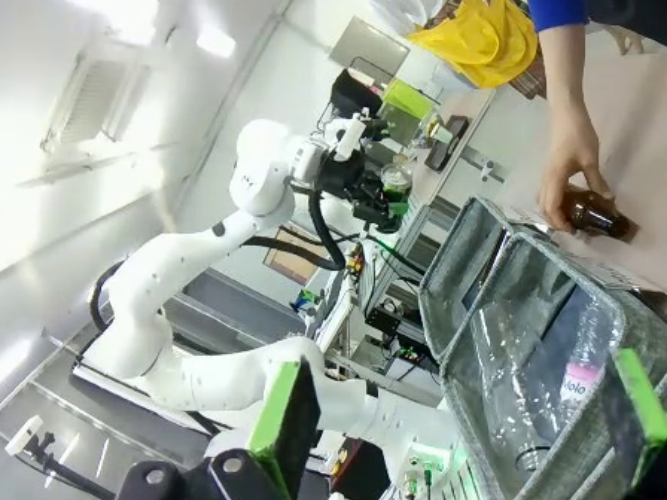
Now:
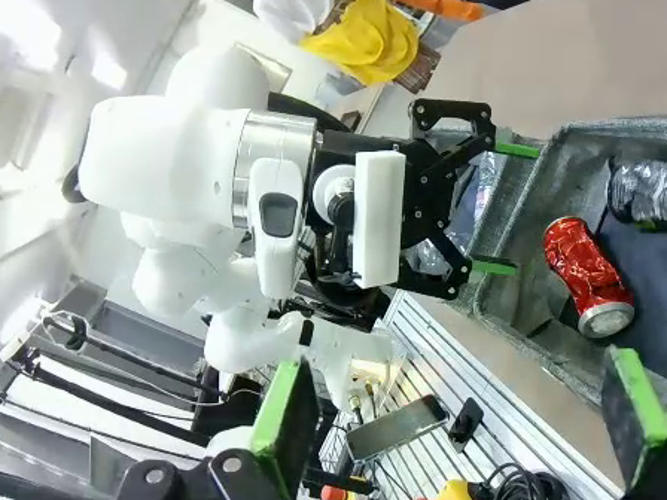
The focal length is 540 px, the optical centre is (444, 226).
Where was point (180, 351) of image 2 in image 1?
[271, 322]
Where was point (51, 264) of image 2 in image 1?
[144, 228]
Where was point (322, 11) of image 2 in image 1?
[435, 3]
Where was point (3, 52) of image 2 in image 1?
[93, 28]
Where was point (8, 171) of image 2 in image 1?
[99, 142]
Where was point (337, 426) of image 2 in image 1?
[391, 494]
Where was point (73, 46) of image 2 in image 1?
[174, 18]
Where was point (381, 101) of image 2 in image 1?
[493, 107]
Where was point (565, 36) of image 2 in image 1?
out of view
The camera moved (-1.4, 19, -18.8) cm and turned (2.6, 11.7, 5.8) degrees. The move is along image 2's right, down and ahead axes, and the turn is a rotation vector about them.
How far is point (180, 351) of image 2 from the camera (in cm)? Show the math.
Match in image 1: (271, 322)
Lens distortion: too large to triangulate
Estimated depth: about 501.3 cm
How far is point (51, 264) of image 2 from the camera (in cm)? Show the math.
Match in image 1: (144, 228)
Lens distortion: too large to triangulate
Estimated depth: about 411.6 cm
